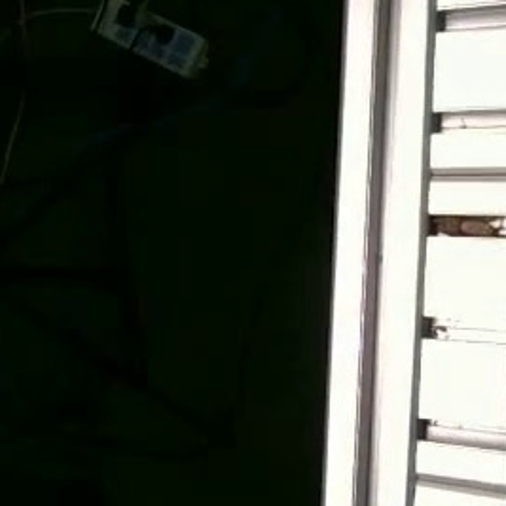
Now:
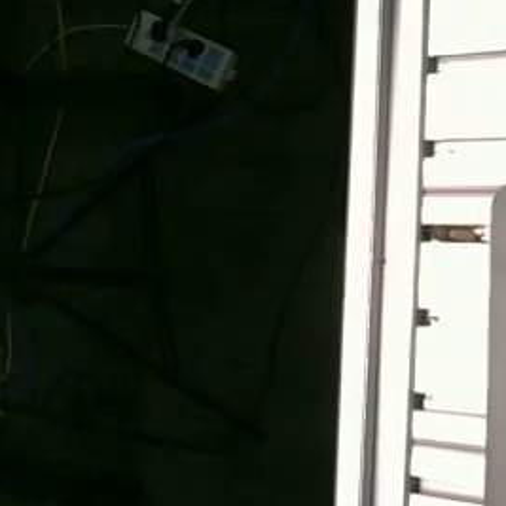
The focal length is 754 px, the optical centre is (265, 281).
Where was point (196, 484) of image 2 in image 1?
[164, 493]
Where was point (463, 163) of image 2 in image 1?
[478, 141]
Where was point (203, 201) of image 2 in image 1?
[172, 196]
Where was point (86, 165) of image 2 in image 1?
[48, 157]
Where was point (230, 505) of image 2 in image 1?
out of view
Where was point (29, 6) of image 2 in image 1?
out of view
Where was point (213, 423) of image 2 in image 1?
[182, 429]
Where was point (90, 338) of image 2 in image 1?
[52, 339]
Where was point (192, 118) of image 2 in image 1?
[161, 108]
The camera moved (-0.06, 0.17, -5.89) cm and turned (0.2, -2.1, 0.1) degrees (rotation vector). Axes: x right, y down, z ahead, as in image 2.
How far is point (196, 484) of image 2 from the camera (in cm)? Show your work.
Same point in image 1: (164, 493)
Lens distortion: small
Without the rotation = (164, 493) rotated by (-0.2, 2.1, -0.1) degrees = (192, 495)
Disparity in y = 495 - 484 = 11 px
Pixels from centre = 495 - 281 = 214 px
Depth = (focal length * move down - pixels from centre * move ahead) / disparity = (754 * 0.17 - 214 * (-5.89)) / 11 = (128.18 - (-1260.46)) / 11 = 1388.64 / 11 = 126.2 cm
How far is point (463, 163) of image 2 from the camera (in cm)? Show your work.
Same point in image 1: (478, 141)
Lens distortion: small
Without the rotation = (478, 141) rotated by (-0.2, 2.1, -0.1) degrees = (508, 142)
Disparity in x = 508 - 463 = 45 px
Pixels from centre = 508 - 265 = 243 px
Depth = (focal length * move right - pixels from centre * move ahead) / disparity = (754 * (-0.06) - 243 * (-5.89)) / 45 = (-45.24 - (-1431.27)) / 45 = 1386.03 / 45 = 30.8 cm
